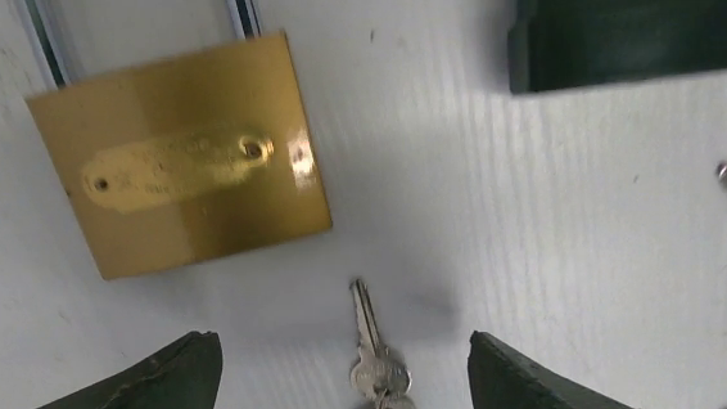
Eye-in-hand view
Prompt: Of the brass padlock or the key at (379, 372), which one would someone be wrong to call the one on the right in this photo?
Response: the brass padlock

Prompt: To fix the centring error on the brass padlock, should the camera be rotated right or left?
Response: left

